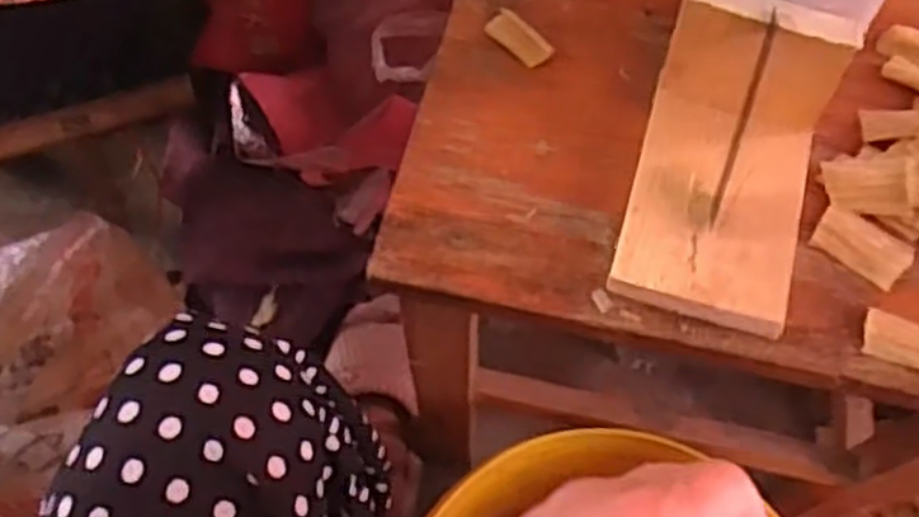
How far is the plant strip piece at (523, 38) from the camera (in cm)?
47.5
